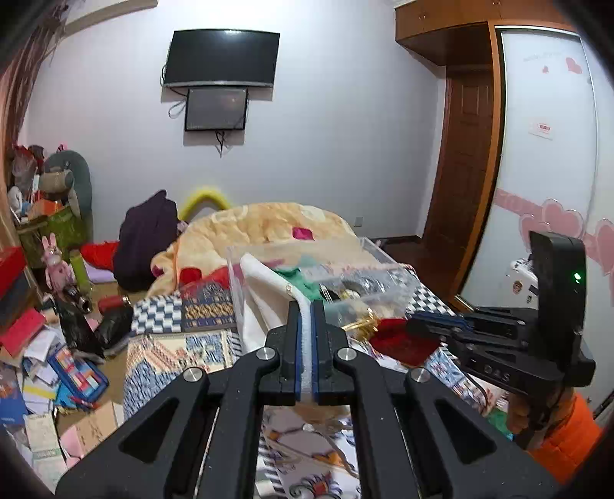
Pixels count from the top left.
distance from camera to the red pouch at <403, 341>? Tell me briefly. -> Roughly 0.6 ft from the viewpoint.
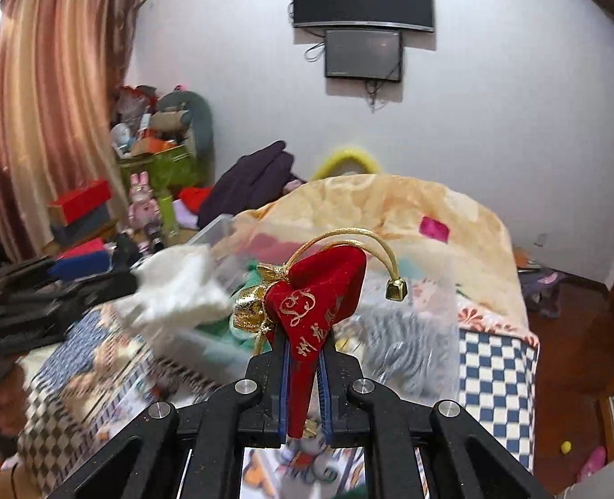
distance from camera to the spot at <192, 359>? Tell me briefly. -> Roughly 0.7 ft from the viewpoint.
